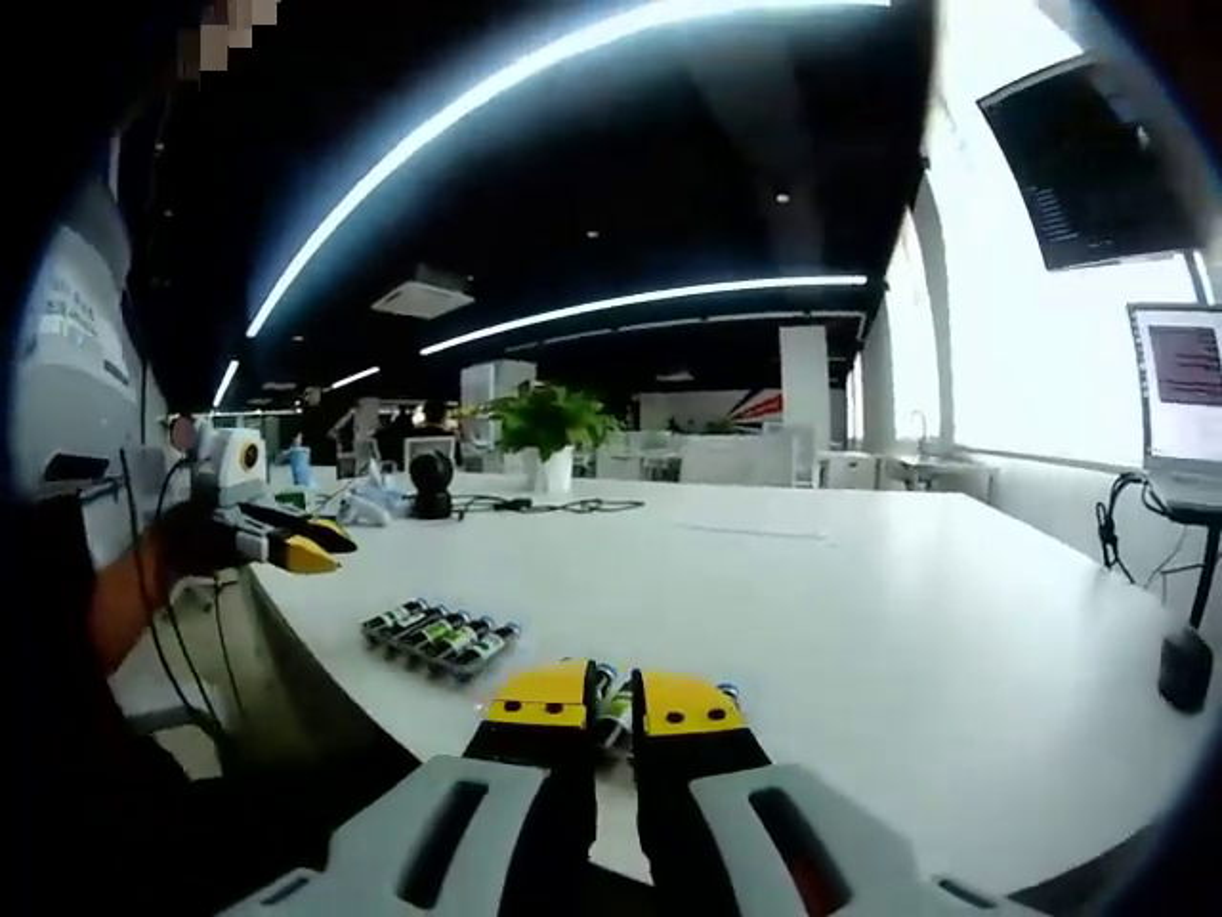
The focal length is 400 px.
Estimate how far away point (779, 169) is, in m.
2.153
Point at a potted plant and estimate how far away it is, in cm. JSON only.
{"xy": [545, 419], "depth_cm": 107.1}
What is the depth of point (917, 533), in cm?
53.9
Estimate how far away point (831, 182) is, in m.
2.185
